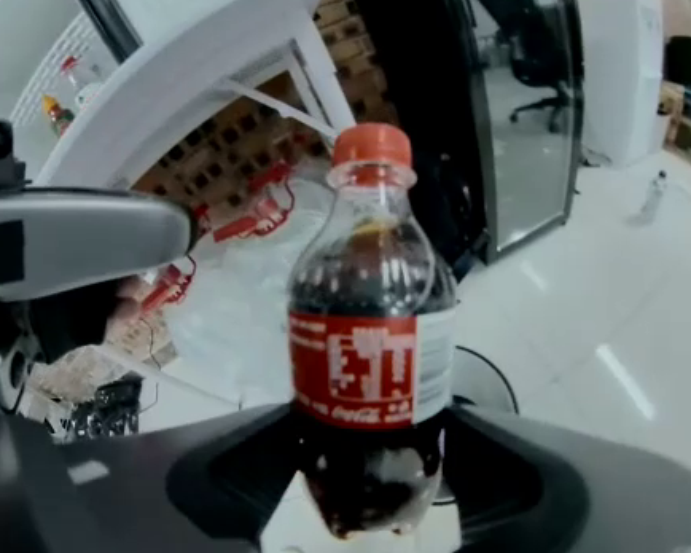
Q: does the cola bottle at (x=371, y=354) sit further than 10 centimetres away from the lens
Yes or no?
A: no
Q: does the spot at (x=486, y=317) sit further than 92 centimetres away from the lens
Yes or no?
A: no
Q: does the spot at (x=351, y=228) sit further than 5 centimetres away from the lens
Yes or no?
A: yes
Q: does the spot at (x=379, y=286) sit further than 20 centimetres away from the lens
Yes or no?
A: no
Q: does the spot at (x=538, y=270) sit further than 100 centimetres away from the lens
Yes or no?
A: no
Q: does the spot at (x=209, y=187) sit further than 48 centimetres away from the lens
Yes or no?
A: yes
